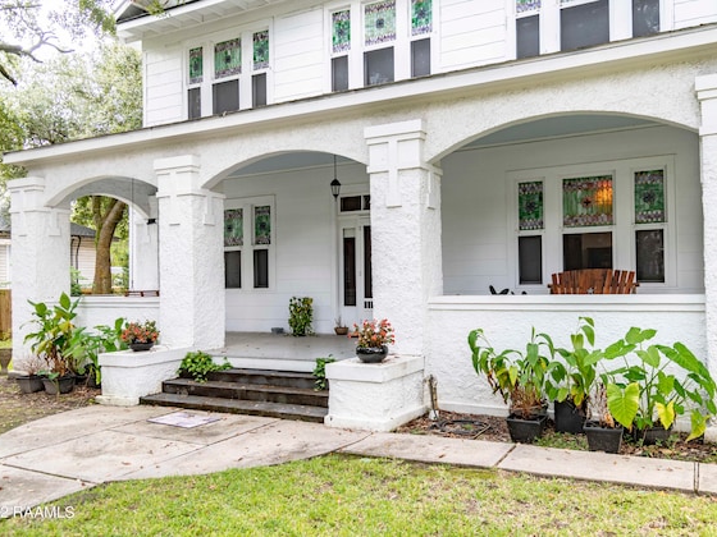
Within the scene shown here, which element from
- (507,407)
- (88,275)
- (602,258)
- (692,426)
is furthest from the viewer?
(88,275)

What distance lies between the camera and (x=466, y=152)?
9.30m

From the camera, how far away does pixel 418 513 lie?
400 cm

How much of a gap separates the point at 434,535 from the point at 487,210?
614 centimetres

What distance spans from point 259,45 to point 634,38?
673 cm

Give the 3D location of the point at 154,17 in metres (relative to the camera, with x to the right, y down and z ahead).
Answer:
(-3.56, -4.39, 10.67)

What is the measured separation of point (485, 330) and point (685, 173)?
11.9 ft

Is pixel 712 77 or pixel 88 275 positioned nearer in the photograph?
pixel 712 77

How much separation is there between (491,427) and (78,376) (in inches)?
246

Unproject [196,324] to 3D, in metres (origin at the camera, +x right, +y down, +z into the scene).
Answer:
(-2.23, 0.77, 8.42)

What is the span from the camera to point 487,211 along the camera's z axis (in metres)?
9.10

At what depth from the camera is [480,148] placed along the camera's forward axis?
9.16 metres

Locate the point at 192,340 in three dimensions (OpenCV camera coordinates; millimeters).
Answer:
(-2281, 997, 8417)

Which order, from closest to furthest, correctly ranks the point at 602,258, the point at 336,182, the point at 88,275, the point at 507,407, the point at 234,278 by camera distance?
1. the point at 507,407
2. the point at 602,258
3. the point at 336,182
4. the point at 234,278
5. the point at 88,275

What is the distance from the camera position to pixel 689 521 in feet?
12.2

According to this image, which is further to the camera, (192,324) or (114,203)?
(114,203)

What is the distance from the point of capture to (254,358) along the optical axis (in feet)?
26.4

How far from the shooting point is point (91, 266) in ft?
78.5

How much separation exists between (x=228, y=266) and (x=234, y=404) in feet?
16.6

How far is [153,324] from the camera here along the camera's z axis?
8634 millimetres

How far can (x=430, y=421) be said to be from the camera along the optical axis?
21.3 ft

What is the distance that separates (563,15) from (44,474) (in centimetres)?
806

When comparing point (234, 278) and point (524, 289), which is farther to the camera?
point (234, 278)
